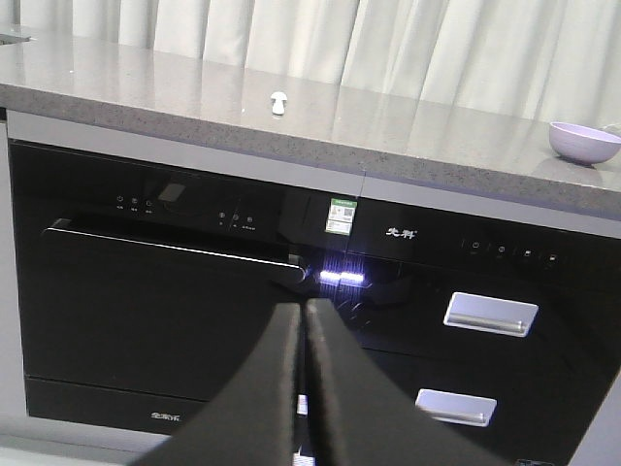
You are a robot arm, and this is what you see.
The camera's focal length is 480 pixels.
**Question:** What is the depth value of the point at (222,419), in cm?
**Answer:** Depth: 7.0 cm.

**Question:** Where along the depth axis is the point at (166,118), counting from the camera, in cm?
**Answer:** Close to 76.3 cm.

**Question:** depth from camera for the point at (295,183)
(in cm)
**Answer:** 81.0 cm from the camera.

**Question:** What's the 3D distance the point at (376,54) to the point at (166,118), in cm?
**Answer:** They're about 75.9 cm apart.

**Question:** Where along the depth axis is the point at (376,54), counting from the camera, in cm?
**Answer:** Close to 132.6 cm.

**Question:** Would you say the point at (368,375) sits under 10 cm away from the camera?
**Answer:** Yes.

